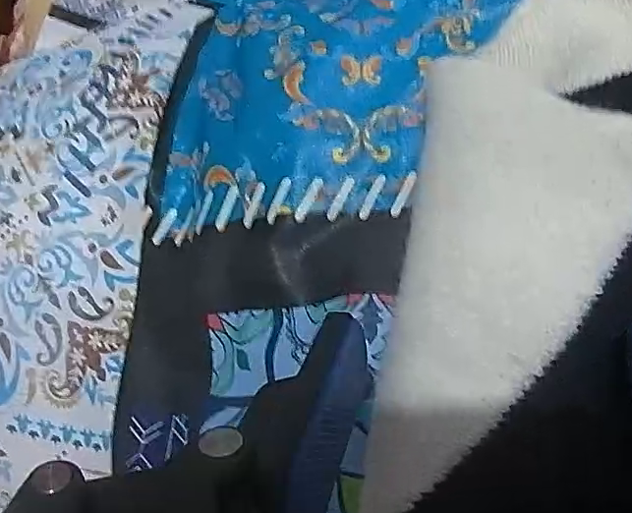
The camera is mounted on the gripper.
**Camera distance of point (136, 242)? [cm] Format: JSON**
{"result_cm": 22.6}

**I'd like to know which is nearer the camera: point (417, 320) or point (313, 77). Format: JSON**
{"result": "point (417, 320)"}

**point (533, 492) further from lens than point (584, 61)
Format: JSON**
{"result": false}

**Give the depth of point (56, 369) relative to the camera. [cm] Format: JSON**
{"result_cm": 21.3}

